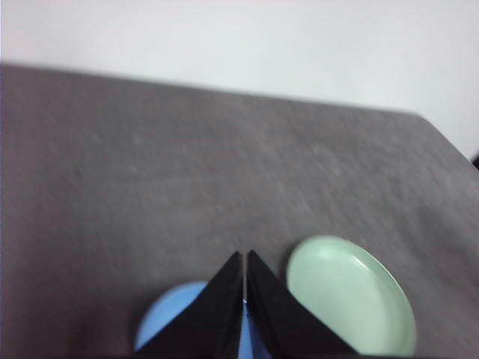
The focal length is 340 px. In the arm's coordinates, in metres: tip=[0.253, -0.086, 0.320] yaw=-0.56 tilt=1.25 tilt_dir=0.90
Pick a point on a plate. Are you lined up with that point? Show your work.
Plate: at (348, 295)
Where the gripper would land if lowered straight down: below the image
Gap right in the image ≈ 0.257 m
Gap up in the image ≈ 0.204 m
Image right, in the arm's axes = (cos(yaw), sin(yaw)) = (cos(-0.56), sin(-0.56)) = (0.847, -0.531)
Image up, in the arm's axes = (-sin(yaw), cos(yaw)) = (0.531, 0.847)
Move = gap right · image right + gap up · image up = 0.257 · (0.847, -0.531) + 0.204 · (0.531, 0.847) = (0.326, 0.036) m
New position = tip + move = (0.253, -0.086) + (0.326, 0.036) = (0.579, -0.050) m
Length of the move = √(0.326² + 0.036²) = 0.328 m
Lined up (within 0.02 m)? 0.328 ≥ 0.02, so no
